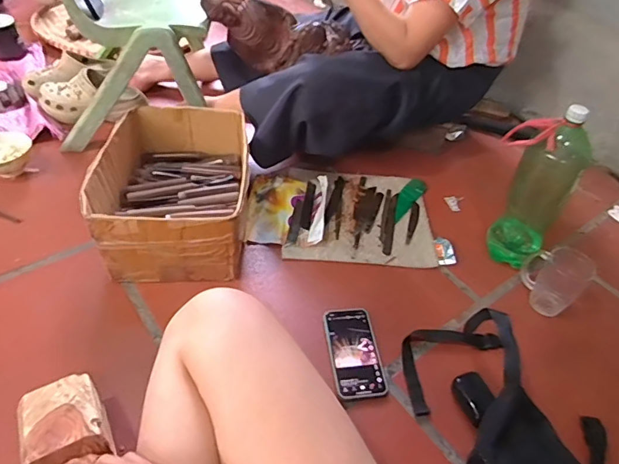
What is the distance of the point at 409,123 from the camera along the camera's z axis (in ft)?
3.485

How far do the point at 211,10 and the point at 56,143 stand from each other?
0.469 m

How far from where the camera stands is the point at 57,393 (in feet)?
1.939

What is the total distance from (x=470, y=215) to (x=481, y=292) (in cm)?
21.9

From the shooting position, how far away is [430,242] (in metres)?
0.952

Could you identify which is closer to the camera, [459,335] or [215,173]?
[459,335]

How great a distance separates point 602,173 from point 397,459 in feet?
3.316

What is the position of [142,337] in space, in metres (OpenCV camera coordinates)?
(-0.270, 0.171, 0.757)

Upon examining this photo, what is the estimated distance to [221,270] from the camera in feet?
2.775

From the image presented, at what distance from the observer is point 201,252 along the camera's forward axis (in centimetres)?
77.2

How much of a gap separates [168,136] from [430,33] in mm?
582

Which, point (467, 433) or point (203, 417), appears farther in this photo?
point (467, 433)

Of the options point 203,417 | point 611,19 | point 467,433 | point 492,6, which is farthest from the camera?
point 611,19

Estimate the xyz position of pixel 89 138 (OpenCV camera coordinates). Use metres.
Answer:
(-0.503, -0.214, 1.077)

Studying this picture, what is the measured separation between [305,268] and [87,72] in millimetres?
719

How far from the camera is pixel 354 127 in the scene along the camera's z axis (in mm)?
932

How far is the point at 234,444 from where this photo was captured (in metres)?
0.479

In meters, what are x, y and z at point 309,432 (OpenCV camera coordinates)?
(0.000, 0.214, 0.489)

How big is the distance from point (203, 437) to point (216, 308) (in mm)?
141

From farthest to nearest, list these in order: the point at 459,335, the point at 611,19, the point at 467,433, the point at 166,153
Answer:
the point at 611,19, the point at 166,153, the point at 459,335, the point at 467,433

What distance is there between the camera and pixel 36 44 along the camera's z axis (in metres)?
1.396

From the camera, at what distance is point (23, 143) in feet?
3.355

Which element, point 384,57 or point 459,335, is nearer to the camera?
point 459,335
